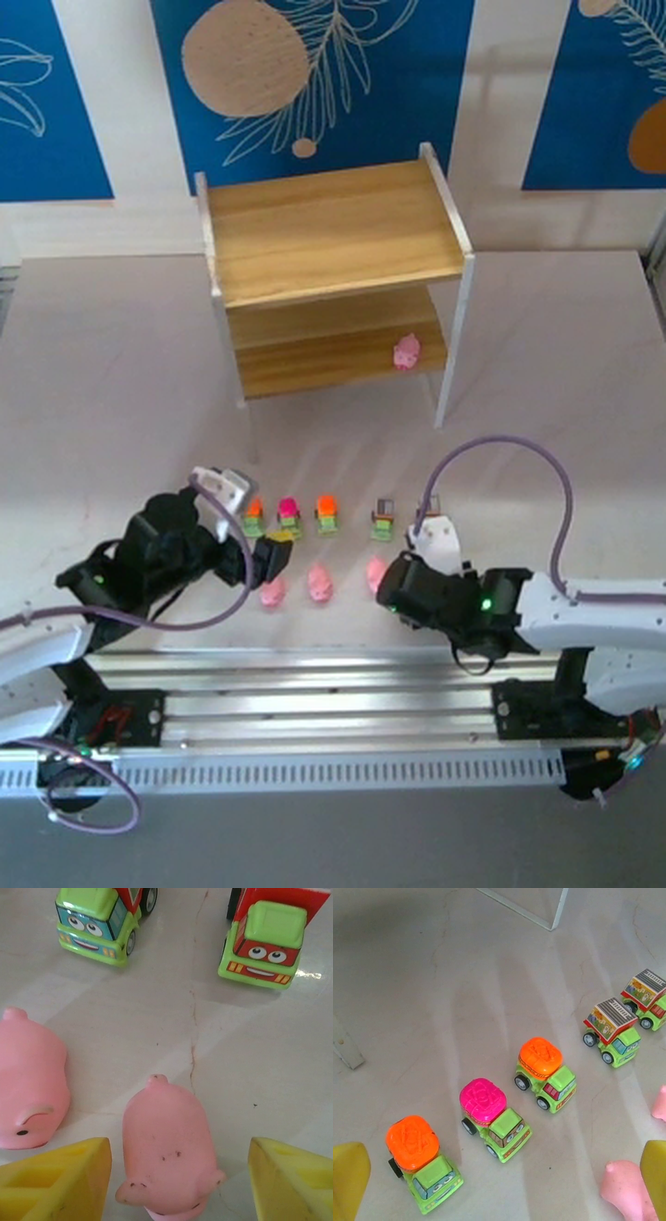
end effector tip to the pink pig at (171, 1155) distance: 12 mm
